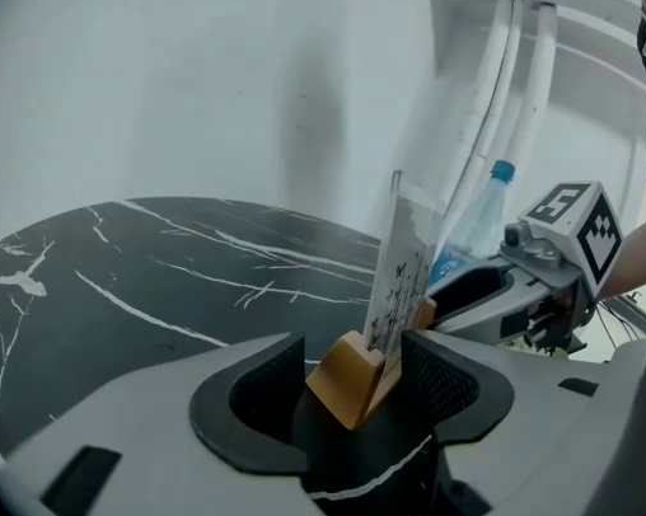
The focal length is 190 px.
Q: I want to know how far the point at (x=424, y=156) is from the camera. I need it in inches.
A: 28.5
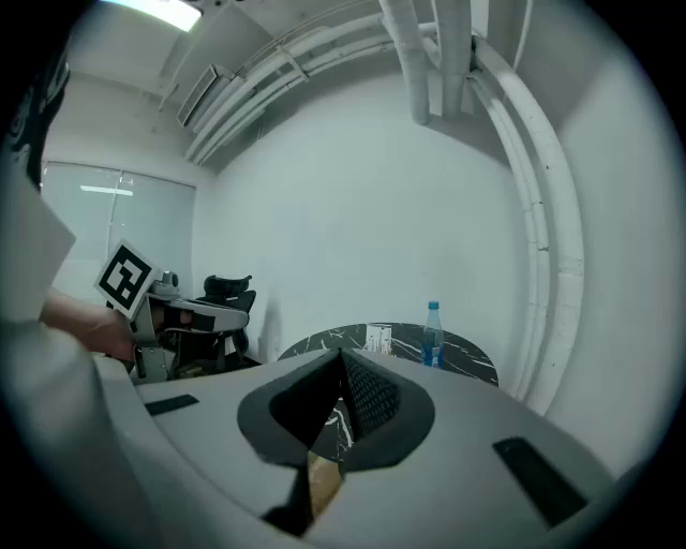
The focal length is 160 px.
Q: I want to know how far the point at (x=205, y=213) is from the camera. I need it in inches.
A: 80.9
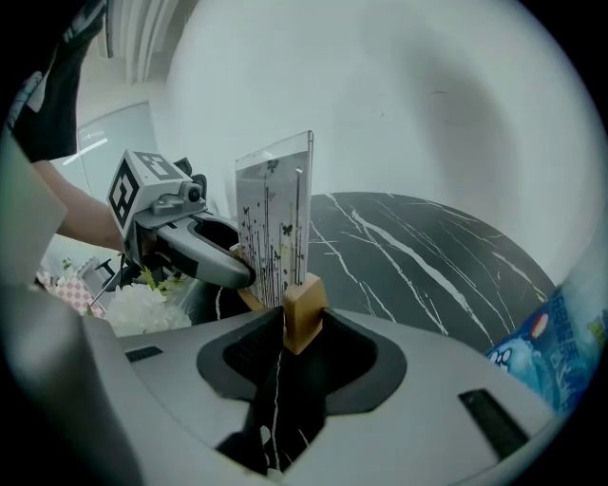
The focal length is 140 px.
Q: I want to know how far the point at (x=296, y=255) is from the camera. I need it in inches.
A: 4.0
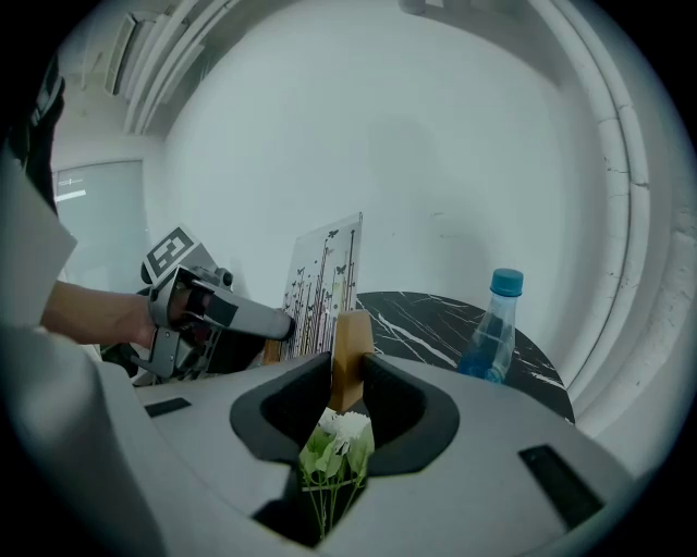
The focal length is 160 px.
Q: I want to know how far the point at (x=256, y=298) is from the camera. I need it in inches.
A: 40.0
